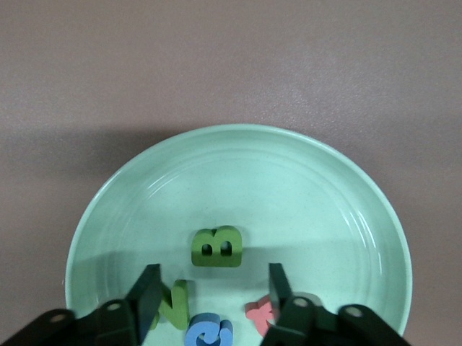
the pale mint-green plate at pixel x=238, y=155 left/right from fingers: Right 1.4 centimeters
